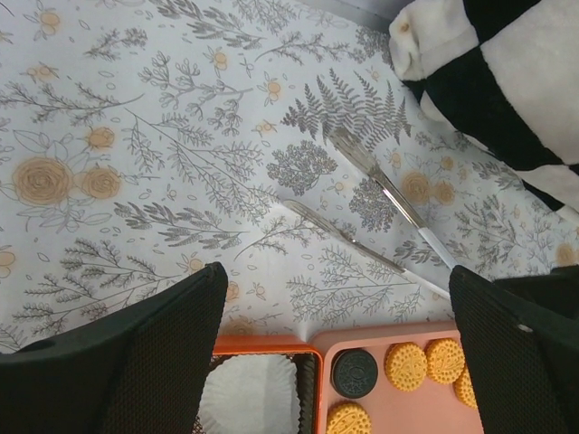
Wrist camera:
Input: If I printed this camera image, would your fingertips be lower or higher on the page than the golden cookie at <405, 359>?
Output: In the camera image, the fingertips appear higher than the golden cookie at <405, 359>.
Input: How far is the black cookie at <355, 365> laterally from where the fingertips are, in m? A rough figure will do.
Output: That's 0.01 m right.
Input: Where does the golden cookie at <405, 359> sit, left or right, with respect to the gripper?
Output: Hmm, right.
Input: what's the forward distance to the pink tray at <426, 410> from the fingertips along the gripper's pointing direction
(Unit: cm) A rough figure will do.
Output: Close to 3 cm.
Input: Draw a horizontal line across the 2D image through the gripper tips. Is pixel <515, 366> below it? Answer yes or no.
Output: Yes.
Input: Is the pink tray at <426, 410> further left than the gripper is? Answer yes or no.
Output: No
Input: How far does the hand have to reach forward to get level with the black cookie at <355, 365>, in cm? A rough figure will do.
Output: 5 cm more.
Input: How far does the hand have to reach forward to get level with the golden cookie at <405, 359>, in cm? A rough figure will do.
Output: Roughly 6 cm.
